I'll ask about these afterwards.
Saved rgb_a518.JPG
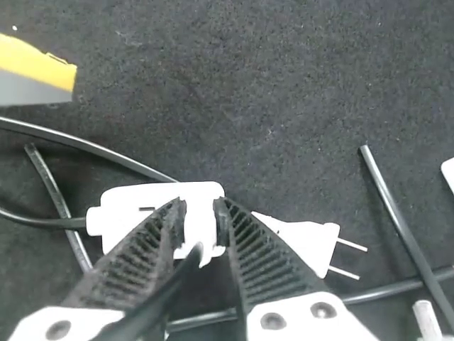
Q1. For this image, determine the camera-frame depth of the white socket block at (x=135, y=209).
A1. ~5.2 inches

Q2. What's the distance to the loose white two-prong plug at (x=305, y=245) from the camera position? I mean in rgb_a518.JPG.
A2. ~5.5 inches

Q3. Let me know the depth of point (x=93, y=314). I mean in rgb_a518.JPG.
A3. ~2.9 inches

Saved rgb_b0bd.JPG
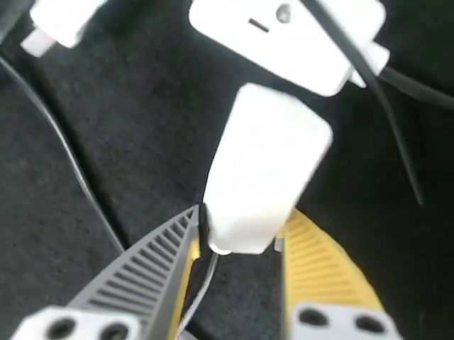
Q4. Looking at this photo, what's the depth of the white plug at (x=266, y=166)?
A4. ~3.8 inches

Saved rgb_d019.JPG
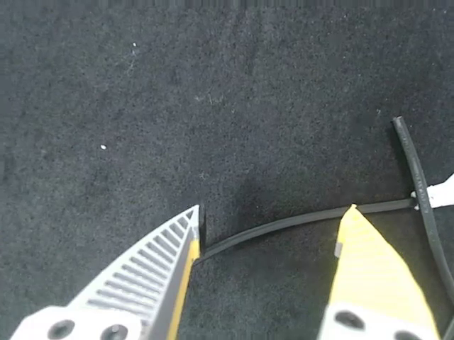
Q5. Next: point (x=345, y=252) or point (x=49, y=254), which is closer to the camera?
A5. point (x=345, y=252)

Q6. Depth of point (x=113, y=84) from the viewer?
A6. ~6.1 inches

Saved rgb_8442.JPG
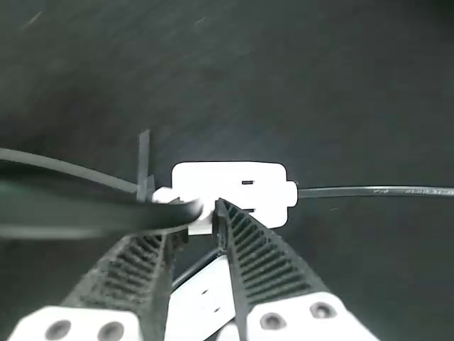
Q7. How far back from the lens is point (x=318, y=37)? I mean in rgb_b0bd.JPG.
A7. ~3.8 inches

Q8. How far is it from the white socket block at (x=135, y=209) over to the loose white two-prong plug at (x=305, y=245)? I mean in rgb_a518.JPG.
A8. ~2.9 inches

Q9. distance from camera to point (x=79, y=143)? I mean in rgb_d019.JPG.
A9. ~6.1 inches

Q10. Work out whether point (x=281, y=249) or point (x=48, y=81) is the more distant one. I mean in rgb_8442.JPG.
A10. point (x=48, y=81)

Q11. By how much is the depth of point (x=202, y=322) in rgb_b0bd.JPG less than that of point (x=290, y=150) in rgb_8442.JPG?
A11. 3.6 inches

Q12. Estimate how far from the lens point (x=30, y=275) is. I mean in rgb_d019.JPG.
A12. ~6.1 inches

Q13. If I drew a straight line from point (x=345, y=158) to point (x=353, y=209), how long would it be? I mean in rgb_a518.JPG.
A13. ~1.0 inches

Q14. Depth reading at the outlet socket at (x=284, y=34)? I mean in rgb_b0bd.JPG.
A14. ~3.8 inches

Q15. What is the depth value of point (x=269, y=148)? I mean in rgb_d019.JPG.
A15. ~6.2 inches

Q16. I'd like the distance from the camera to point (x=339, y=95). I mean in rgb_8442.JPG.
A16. ~10.1 inches

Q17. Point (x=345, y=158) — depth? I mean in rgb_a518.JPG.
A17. ~6.1 inches

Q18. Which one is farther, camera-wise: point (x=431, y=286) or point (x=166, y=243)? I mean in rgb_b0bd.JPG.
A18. point (x=431, y=286)

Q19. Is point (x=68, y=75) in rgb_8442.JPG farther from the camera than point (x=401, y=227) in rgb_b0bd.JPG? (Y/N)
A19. Y

